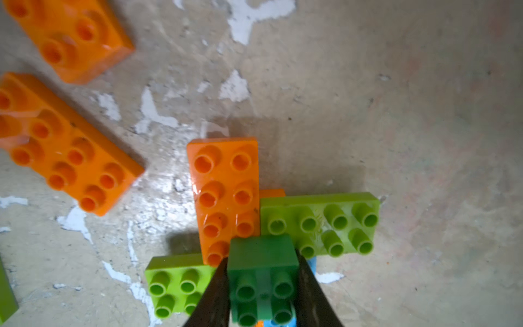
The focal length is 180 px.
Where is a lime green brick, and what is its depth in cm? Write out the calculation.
Location: (329, 224)
Endpoints: (261, 229), (377, 223)
Apparent size = sqrt((377 - 261)^2 + (229 - 223)^2) = 116 px
Actual size ≈ 6.1 cm
Distance = focal length * actual size / apparent size = 180 * 6.1 / 116 = 9.5 cm
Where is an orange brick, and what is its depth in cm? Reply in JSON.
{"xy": [51, 141], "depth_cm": 8.5}
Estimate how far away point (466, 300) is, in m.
0.155
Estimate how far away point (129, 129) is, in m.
0.096
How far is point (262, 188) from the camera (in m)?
0.111
